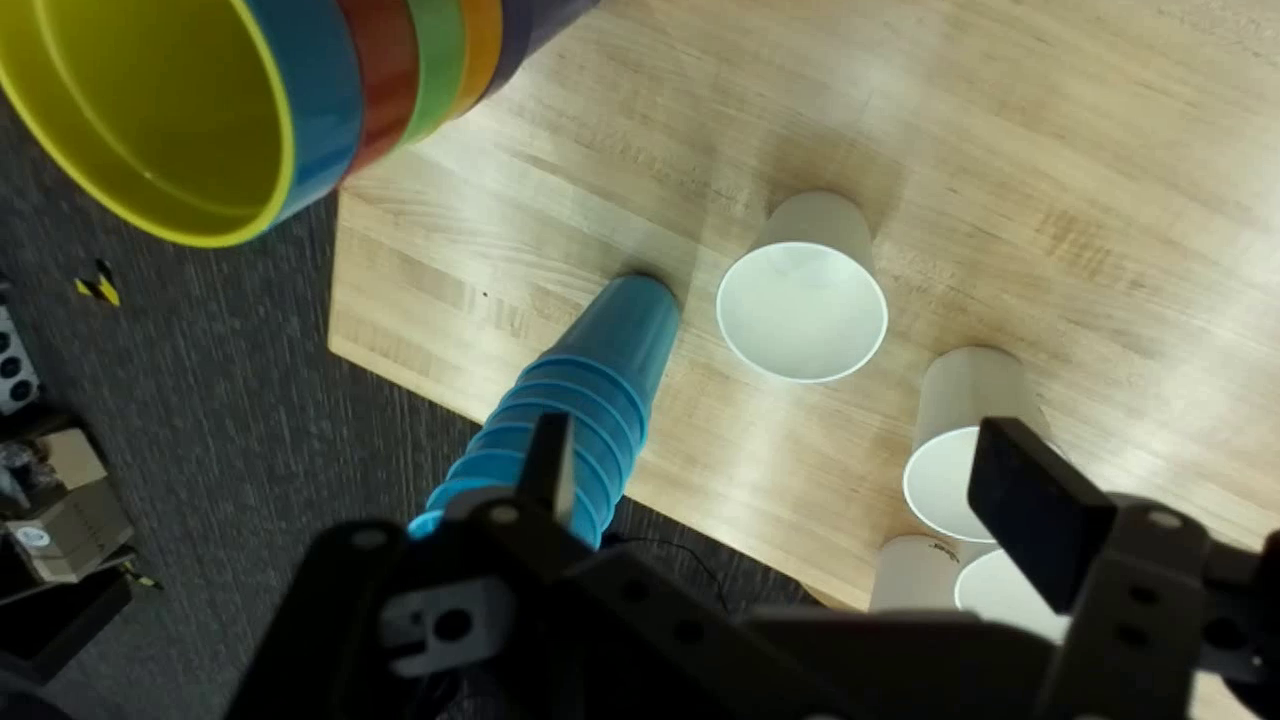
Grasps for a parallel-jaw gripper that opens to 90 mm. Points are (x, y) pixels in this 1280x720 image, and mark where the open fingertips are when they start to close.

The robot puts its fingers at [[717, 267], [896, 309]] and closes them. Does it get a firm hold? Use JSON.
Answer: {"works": true}

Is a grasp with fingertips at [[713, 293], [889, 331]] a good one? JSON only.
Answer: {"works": true}

